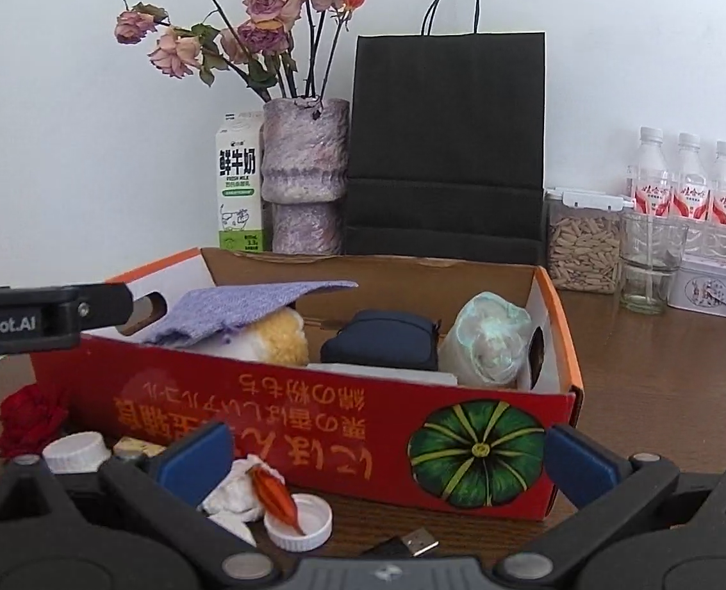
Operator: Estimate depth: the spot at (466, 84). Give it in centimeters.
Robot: From where the picture was taken, the spot at (466, 84) is about 54.3 centimeters away.
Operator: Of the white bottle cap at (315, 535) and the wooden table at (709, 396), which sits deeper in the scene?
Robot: As for the white bottle cap at (315, 535) and the wooden table at (709, 396), the farther away is the wooden table.
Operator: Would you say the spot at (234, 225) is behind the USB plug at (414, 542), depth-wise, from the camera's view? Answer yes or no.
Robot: Yes
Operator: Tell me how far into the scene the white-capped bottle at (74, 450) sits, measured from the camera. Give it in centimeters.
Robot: Seen from the camera, the white-capped bottle at (74, 450) lies at a depth of 20.8 centimeters.
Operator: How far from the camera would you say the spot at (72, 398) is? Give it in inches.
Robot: The distance from the camera to the spot at (72, 398) is 10.1 inches.
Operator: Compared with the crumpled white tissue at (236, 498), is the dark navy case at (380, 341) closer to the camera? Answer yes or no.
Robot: No
